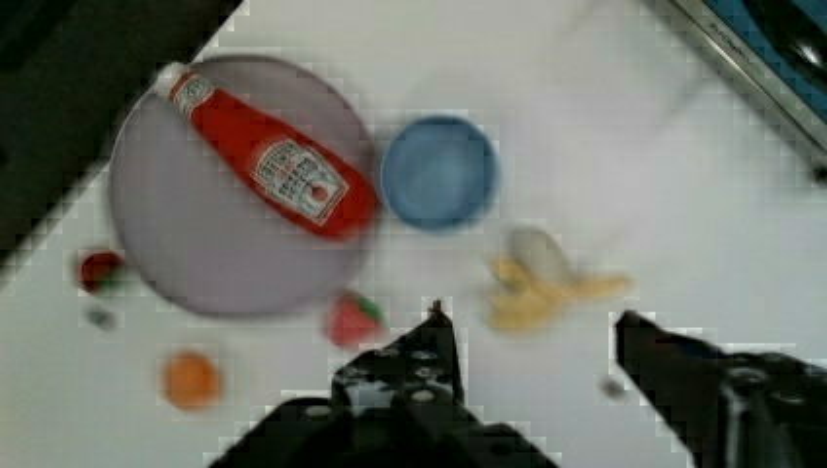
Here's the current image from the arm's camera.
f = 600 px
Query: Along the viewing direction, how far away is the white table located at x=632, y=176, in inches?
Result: 22.6 in
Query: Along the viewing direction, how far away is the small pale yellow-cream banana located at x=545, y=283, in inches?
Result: 22.0 in
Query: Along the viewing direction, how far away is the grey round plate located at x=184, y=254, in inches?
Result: 22.4 in
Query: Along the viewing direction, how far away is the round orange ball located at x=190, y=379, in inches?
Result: 21.7 in
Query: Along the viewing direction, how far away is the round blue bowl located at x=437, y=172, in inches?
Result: 22.1 in
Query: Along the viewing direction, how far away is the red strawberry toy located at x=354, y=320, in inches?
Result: 21.7 in
